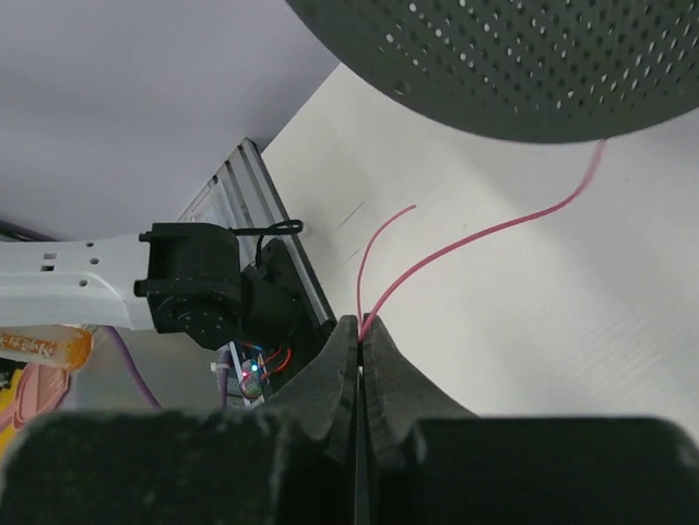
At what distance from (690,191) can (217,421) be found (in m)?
0.32

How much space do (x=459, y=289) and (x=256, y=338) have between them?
0.19 meters

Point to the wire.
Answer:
(471, 238)

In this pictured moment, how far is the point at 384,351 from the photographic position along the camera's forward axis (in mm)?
109

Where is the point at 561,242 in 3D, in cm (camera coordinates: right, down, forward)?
(14.3, -1.4, 31.2)

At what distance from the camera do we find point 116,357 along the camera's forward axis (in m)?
0.68

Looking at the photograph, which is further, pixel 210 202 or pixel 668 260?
pixel 210 202

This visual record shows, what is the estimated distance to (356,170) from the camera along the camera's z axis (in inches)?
18.94

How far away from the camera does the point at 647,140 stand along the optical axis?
0.30 meters

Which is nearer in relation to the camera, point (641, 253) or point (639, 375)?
point (639, 375)

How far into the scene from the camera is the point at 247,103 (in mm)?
631

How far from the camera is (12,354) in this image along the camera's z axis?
68.5 centimetres

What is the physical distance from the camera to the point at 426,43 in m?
0.12

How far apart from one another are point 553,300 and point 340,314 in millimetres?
188

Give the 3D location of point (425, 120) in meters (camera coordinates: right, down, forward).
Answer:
(0.071, -0.133, 0.441)

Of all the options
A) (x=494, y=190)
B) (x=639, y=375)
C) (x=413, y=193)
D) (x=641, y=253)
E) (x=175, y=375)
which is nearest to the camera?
(x=639, y=375)

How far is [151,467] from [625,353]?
292mm

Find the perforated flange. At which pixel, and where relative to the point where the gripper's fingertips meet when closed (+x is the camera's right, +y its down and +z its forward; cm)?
[557,55], offset (5.2, -7.5, -2.5)

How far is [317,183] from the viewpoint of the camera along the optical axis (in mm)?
517
